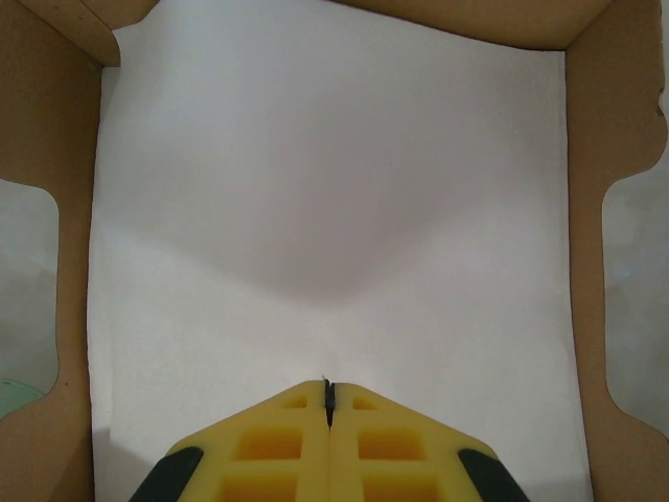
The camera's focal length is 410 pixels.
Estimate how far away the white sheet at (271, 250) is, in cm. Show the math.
Real span ~ 19.8 cm
Endpoints: (91, 250), (567, 250)
Span in pixels = 567 - 91 = 476 px
Depth = focal length * real span / span in pixels = 410 * 19.8 / 476 = 17.1 cm
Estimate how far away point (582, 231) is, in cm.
15.6
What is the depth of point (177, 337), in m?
0.173
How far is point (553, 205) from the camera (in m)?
0.165
